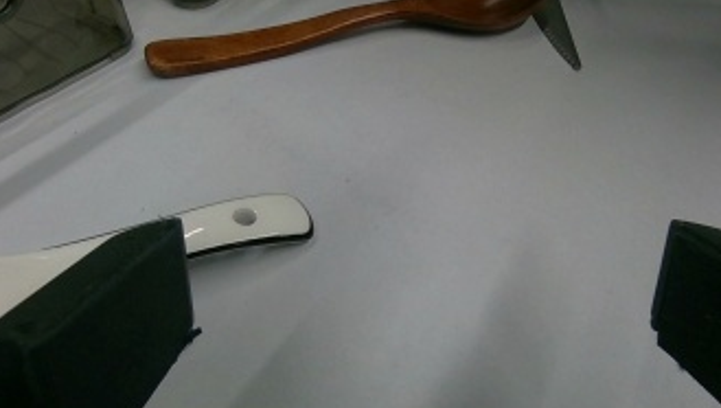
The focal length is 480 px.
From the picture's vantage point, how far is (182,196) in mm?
148

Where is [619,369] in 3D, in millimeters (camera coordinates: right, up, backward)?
(71, -45, -127)

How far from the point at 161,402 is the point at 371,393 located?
5.0cm

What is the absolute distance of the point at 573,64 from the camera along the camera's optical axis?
0.210 metres

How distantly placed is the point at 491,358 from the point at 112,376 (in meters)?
0.093

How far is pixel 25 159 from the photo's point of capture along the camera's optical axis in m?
0.151

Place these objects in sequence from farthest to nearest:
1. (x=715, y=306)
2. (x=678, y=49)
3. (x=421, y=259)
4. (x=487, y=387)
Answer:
(x=678, y=49)
(x=421, y=259)
(x=487, y=387)
(x=715, y=306)

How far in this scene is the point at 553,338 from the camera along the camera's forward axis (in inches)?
5.15

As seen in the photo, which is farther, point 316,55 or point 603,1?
point 603,1

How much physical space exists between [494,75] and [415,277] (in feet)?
0.347

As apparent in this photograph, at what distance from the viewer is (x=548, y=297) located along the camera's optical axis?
0.139 m

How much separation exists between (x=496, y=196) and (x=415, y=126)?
0.133ft

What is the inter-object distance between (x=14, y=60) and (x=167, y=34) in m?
0.058

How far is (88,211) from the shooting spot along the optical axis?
14.2 centimetres

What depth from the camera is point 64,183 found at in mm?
147

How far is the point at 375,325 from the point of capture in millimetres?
129

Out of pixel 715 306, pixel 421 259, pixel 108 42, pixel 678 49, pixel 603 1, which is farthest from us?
pixel 603 1

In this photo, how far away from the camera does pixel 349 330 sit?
0.417ft

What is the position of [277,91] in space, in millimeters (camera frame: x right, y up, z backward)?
(-31, 43, -181)

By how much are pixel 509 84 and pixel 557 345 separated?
0.369ft

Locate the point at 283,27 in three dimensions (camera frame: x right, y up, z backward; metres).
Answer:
(-0.031, 0.072, -0.193)

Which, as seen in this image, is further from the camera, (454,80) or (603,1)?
(603,1)

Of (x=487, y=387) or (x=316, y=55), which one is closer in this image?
(x=487, y=387)
